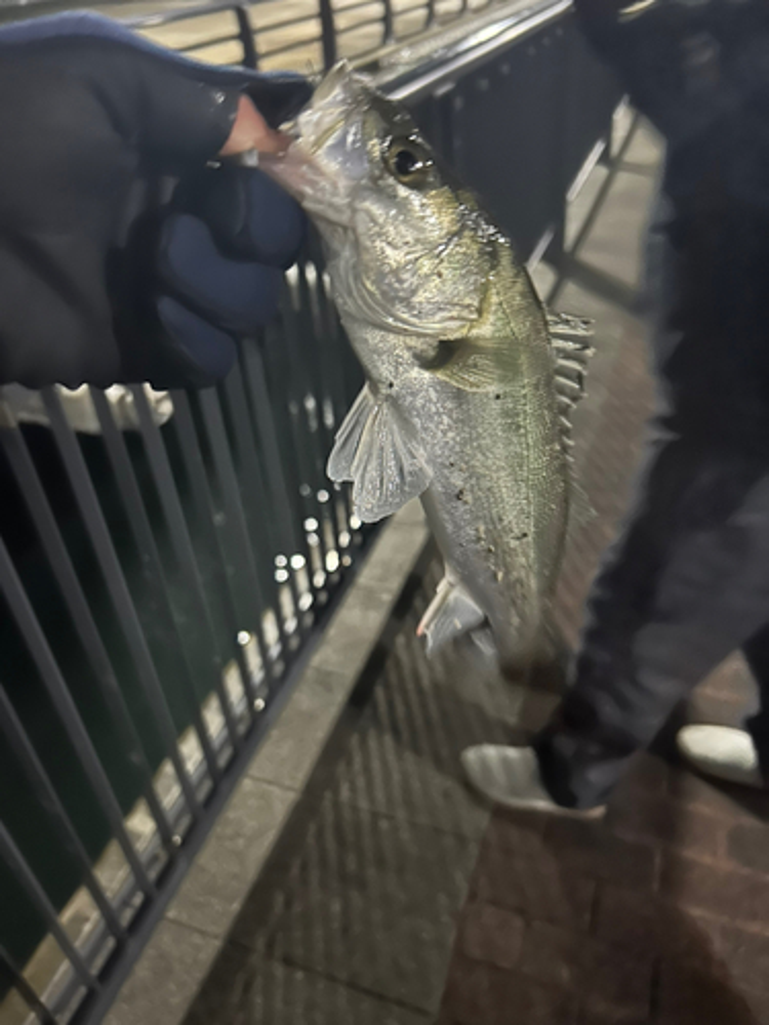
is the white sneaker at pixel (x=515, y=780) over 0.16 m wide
no
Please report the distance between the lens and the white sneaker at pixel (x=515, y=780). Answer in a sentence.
That's 1.57 m.
